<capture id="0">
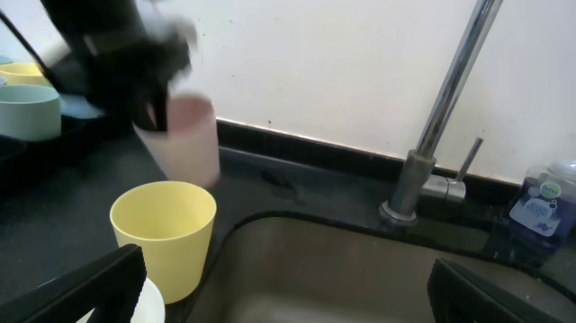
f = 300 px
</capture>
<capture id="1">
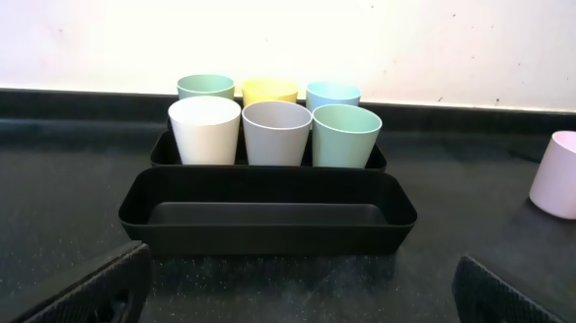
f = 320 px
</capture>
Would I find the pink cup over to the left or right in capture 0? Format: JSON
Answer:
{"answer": "left"}
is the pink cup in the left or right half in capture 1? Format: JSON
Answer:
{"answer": "right"}
